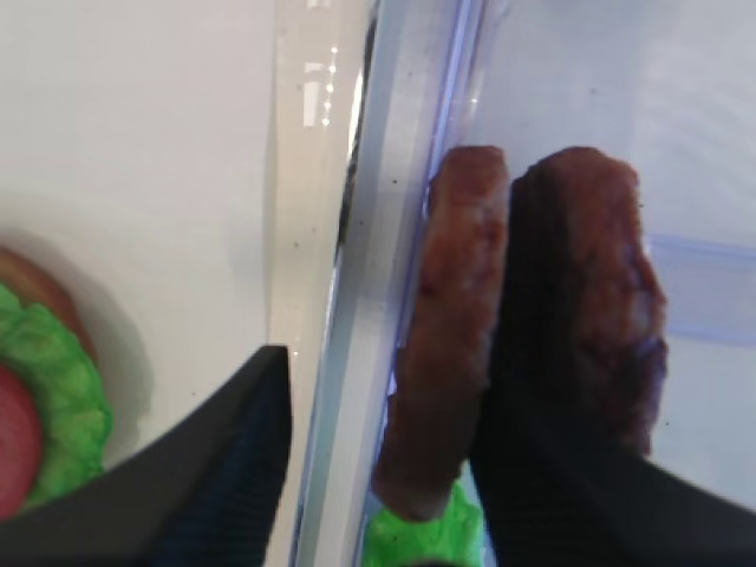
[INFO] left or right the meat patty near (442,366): Right
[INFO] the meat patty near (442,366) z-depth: 4.0 inches
